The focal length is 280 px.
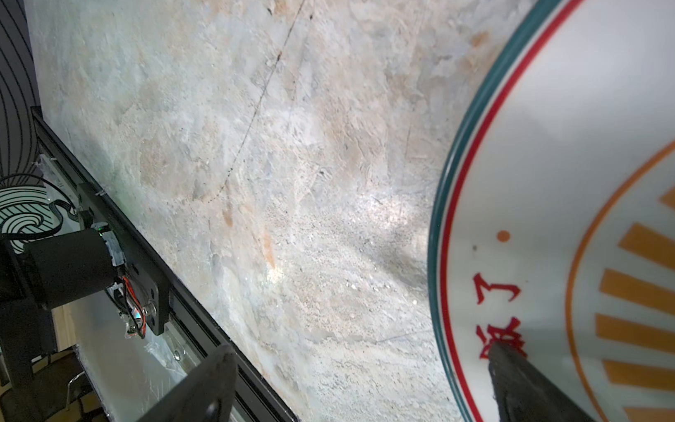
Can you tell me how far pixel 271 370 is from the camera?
8.04 inches

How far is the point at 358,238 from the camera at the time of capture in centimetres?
13.0

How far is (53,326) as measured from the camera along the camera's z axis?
2.009ft

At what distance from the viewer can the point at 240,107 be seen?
0.161m

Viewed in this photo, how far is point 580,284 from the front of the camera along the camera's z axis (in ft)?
0.254

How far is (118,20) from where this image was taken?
0.229 meters

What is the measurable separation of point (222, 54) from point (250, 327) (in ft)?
0.549

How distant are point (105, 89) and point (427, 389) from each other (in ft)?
1.132

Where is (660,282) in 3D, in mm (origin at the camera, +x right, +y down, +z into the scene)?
(85, 18, 67)

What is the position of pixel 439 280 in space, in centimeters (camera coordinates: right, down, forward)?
(3.7, 2.3, 9.9)

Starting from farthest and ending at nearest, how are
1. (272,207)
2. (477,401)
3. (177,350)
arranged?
(177,350) → (272,207) → (477,401)

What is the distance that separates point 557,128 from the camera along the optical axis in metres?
0.073

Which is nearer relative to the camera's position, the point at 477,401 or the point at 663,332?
the point at 663,332

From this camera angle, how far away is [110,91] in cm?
26.8

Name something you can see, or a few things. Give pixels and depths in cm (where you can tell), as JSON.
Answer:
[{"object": "sunburst plate", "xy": [597, 171]}, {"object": "bare table", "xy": [253, 128], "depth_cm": 15.8}]

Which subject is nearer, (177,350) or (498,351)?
(498,351)

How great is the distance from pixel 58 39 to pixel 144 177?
0.654 ft

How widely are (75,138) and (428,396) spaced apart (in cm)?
45.2
